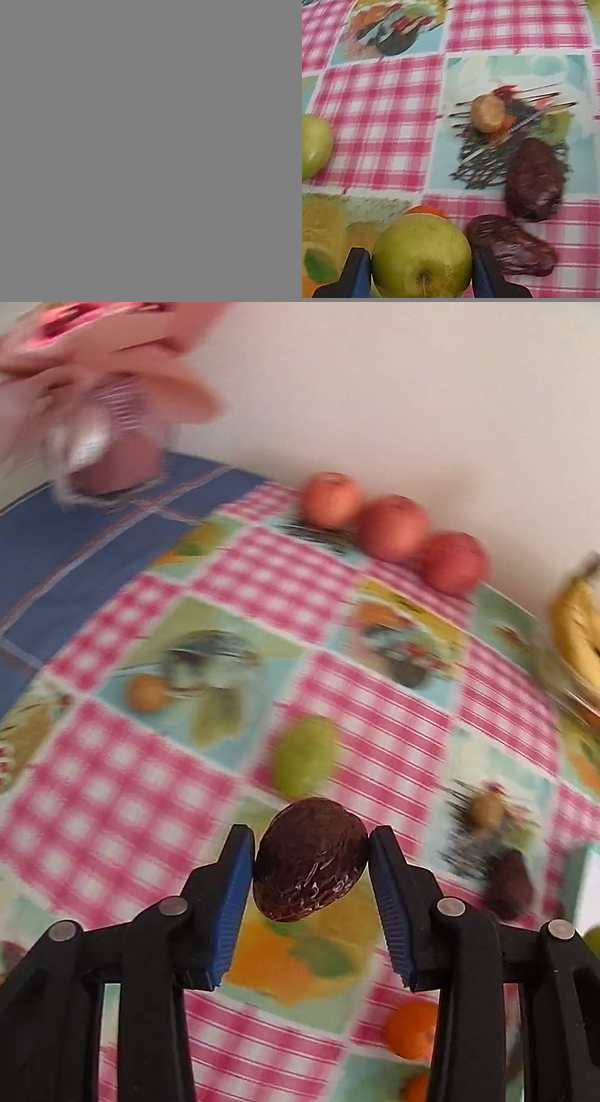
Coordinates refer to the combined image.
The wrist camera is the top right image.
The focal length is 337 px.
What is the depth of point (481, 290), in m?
0.101
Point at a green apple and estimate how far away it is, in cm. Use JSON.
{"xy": [422, 266], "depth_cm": 10.9}
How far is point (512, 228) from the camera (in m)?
0.177
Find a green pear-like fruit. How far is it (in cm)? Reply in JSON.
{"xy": [307, 145], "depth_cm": 24.2}
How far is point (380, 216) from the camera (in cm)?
23.2
